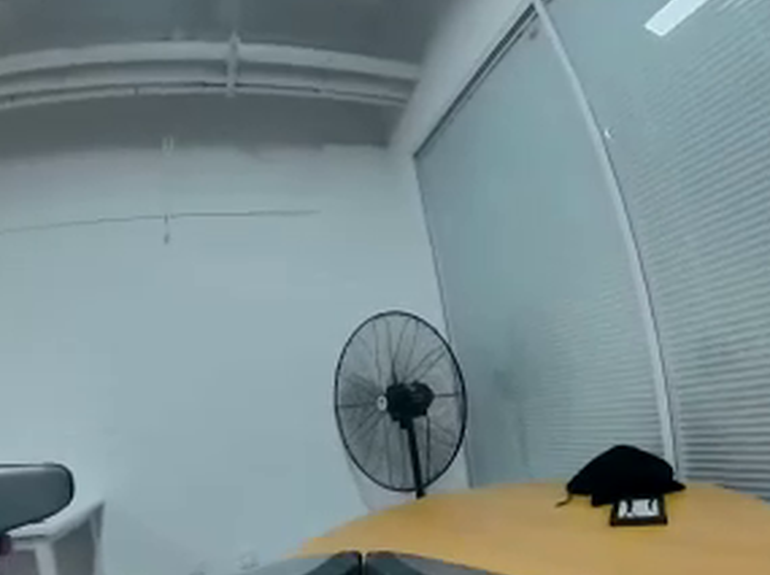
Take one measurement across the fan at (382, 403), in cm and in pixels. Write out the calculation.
Physical size ≈ 54.2 cm
Edges: (336, 403), (463, 403)
Size in the image = 463 − 336 = 127 px
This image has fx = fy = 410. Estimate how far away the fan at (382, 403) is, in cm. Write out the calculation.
Distance from the camera = focal length × physical size ÷ size in the image = 410 × 54.2 ÷ 127 = 175.0 cm
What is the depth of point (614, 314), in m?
1.12
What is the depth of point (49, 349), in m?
1.59
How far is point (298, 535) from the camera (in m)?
1.78
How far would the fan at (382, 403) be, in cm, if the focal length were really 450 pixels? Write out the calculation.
Distance from the camera = focal length × physical size ÷ size in the image = 450 × 54.2 ÷ 127 = 192.0 cm
